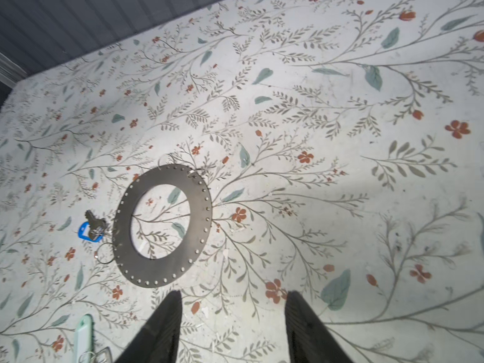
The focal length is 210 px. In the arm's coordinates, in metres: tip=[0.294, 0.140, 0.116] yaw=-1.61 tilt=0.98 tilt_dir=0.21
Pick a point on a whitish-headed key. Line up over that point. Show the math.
Whitish-headed key: pixel (82, 337)
Where the gripper would land: (272, 300)
Gap right in the image ≈ -0.211 m
Gap up in the image ≈ -0.034 m
Image right, in the arm's axes = (cos(yaw), sin(yaw)) = (cos(-1.61), sin(-1.61)) = (-0.039, -0.999)
Image up, in the arm's axes = (-sin(yaw), cos(yaw)) = (0.999, -0.039)
Move = gap right * image right + gap up * image up = -0.211 * (-0.039, -0.999) + (-0.034) * (0.999, -0.039) = (-0.026, 0.212) m
Target = tip + move = (0.294, 0.140) + (-0.026, 0.212) = (0.268, 0.352) m
Distance to move = sqrt((-0.026)^2 + 0.212^2) = 0.214 m
Already lined up (within 0.02 m)? 0.214 >= 0.02, so no
